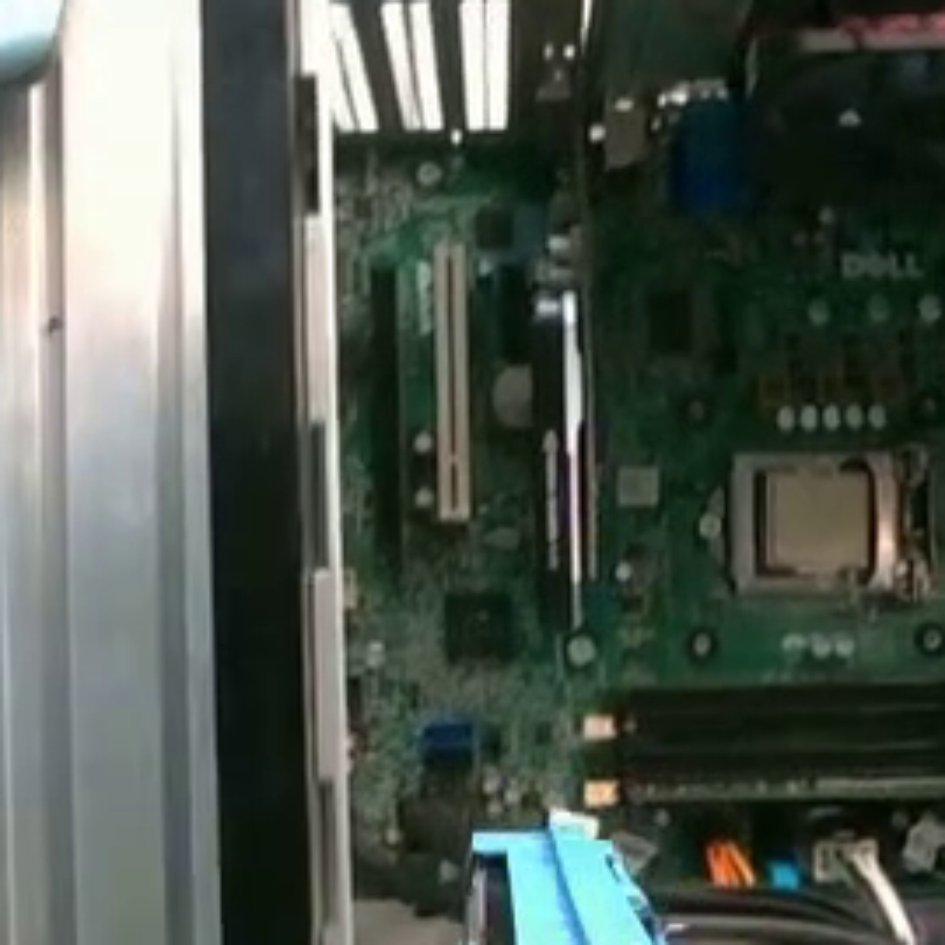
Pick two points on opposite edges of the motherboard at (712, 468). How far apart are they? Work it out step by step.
True size ≈ 19.9 cm
Endpoints: (706, 830), (717, 207)
Apparent size = √((717 - 706)² + (830 - 207)²) = 623 px
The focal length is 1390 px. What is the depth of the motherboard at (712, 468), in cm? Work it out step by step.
Depth = focal length · true size / apparent size = 1390 · 19.9 / 623 = 44.4 cm
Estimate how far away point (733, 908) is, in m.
0.379
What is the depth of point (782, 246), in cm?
44.5
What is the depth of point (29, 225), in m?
0.464
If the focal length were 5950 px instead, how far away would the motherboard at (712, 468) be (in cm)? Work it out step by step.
Depth = focal length · true size / apparent size = 5950 · 19.9 / 623 = 190.1 cm
